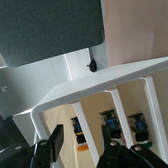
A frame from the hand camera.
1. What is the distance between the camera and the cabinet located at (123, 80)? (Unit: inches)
I'd say 8.7 in.
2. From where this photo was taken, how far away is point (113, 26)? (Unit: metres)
The depth is 0.525 m.
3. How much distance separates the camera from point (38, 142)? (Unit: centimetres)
I'd estimate 11.8 cm.
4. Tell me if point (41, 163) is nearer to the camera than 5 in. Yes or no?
yes
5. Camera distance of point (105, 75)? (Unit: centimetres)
I'd estimate 29.9 cm.
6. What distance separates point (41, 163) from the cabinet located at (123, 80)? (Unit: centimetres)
approx 17.2 cm
